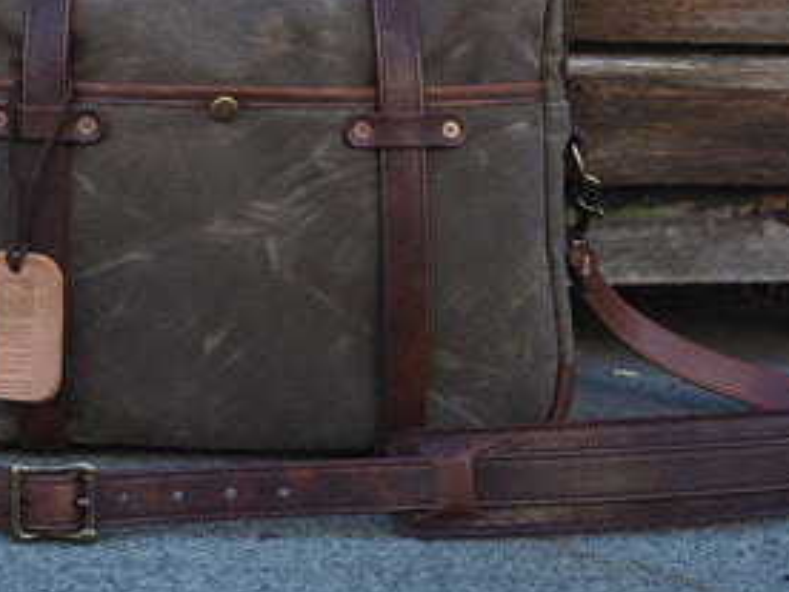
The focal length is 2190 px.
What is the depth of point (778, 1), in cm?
151.8
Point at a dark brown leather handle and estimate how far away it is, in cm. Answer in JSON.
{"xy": [381, 18], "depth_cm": 124.0}
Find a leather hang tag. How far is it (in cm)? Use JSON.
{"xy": [15, 327], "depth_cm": 121.9}
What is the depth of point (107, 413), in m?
1.254
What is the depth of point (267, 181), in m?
1.237
